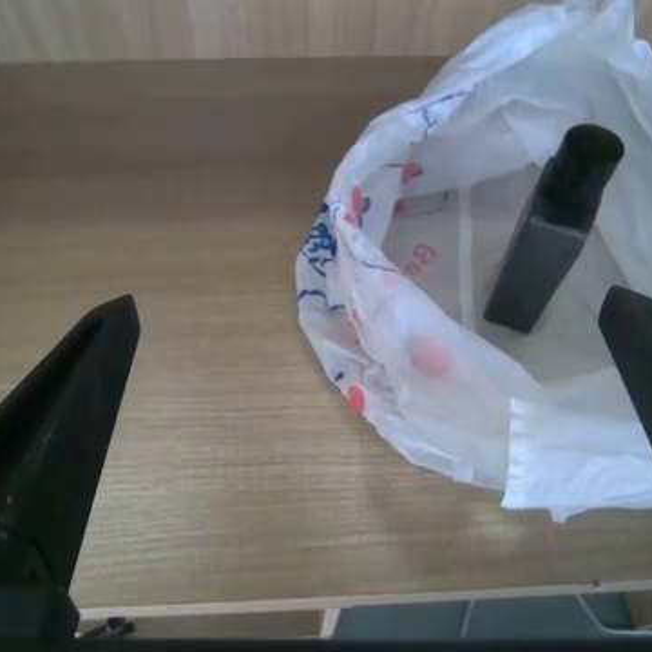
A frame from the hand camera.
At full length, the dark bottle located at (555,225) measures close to 5 inches.
